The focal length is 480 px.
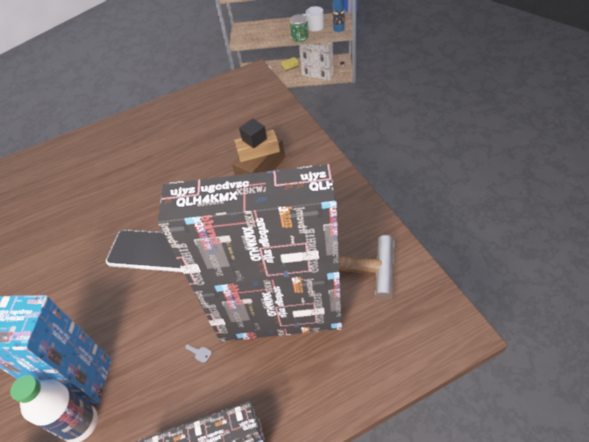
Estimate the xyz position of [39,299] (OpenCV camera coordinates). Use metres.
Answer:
(-0.315, 0.097, 0.591)

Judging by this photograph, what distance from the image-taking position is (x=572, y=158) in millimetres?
2125

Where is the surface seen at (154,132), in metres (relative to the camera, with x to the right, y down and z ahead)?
(-0.316, -0.199, 1.080)

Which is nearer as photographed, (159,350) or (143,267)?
(159,350)

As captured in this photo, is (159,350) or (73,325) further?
(159,350)

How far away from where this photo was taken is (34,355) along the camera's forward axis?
22.41 inches

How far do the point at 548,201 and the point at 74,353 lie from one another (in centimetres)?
192.3

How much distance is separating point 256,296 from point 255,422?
0.515 feet

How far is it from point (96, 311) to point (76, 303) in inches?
1.73

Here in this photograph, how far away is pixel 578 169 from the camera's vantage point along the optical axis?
2.08m

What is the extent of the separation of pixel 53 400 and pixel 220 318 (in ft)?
0.76

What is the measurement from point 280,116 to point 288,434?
67.1cm

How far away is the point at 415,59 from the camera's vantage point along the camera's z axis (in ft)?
8.78

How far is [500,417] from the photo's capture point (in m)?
1.51

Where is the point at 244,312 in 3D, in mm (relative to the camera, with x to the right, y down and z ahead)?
(-72, 130, 683)

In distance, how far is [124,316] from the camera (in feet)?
2.62

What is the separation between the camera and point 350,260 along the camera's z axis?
0.79m

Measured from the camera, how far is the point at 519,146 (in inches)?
86.64

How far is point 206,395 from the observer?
70.4 centimetres

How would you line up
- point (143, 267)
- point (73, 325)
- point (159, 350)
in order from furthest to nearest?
1. point (143, 267)
2. point (159, 350)
3. point (73, 325)

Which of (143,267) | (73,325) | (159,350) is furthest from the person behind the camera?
(143,267)

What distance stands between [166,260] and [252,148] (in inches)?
10.27
